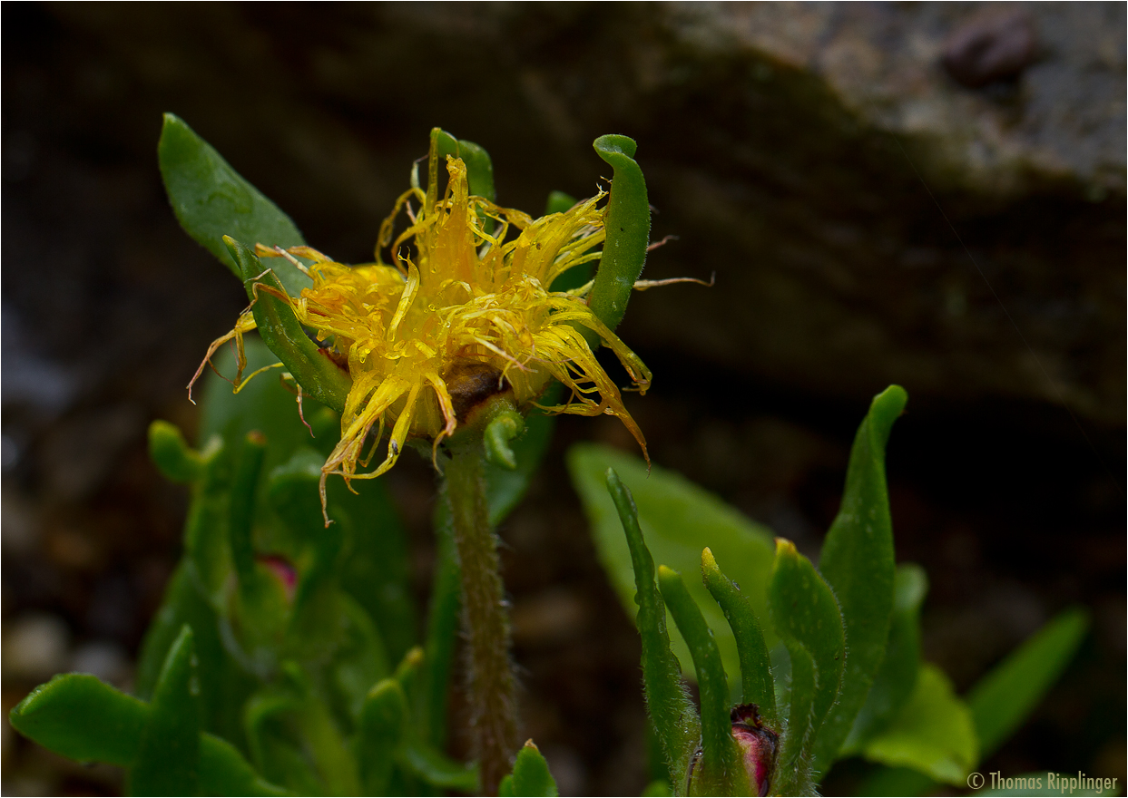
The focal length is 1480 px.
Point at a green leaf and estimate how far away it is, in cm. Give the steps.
Location: (859, 569)
Endpoints: (816, 778), (887, 389)
Apparent size = sqrt((887 - 816)^2 + (778 - 389)^2) = 395 px
Physical size: about 4.5 cm
Distance from the camera = focal length * physical size / apparent size = 1480 * 4.5 / 395 = 16.9 cm
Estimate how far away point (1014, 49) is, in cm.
20.9
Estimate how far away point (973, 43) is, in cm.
21.0
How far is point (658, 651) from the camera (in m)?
0.15
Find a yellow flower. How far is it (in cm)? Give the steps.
Location: (458, 318)
Endpoints: (214, 345), (586, 291)
Apparent size = sqrt((586 - 214)^2 + (345 - 291)^2) = 376 px
Physical size: about 3.8 cm
Distance from the camera = focal length * physical size / apparent size = 1480 * 3.8 / 376 = 15.0 cm
